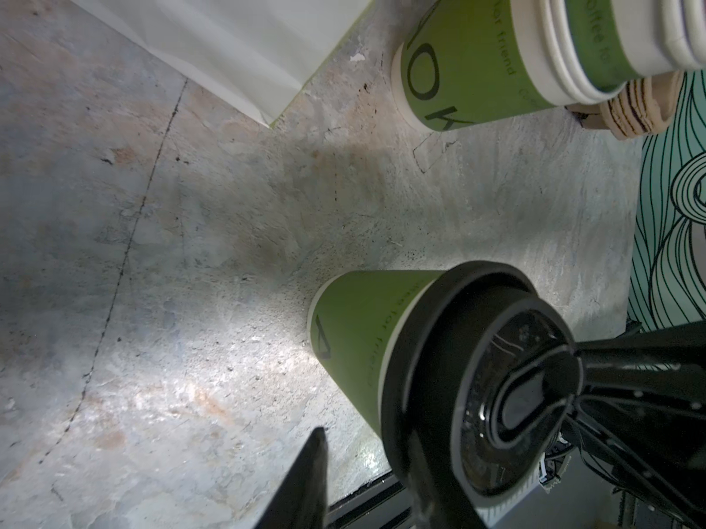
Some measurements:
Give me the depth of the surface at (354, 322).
13.2 cm
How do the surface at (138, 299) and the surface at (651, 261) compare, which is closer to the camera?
the surface at (138, 299)
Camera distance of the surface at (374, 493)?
23.4 cm
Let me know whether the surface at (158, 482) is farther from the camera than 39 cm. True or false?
false
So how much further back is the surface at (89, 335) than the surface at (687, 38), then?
5.0 cm
